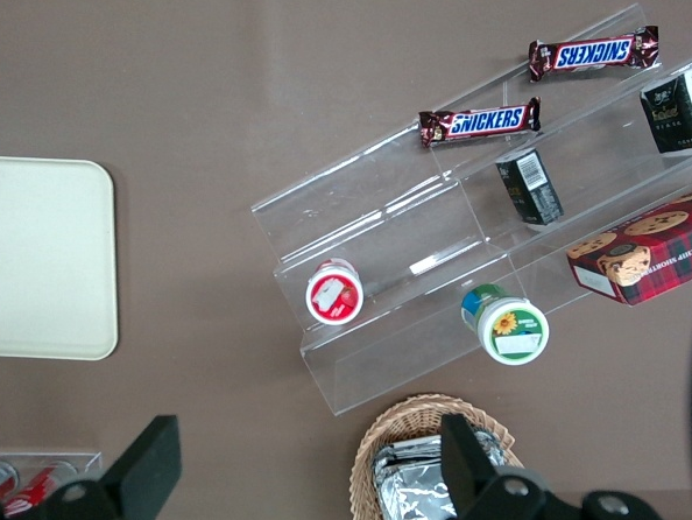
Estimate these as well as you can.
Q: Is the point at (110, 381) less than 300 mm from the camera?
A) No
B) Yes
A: A
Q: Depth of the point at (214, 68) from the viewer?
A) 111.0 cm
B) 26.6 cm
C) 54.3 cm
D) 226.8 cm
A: C
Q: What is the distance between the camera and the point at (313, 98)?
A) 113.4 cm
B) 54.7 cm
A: B
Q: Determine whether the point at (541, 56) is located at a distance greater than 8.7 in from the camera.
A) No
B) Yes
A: B
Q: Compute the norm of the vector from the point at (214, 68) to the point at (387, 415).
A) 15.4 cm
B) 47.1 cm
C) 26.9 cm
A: B
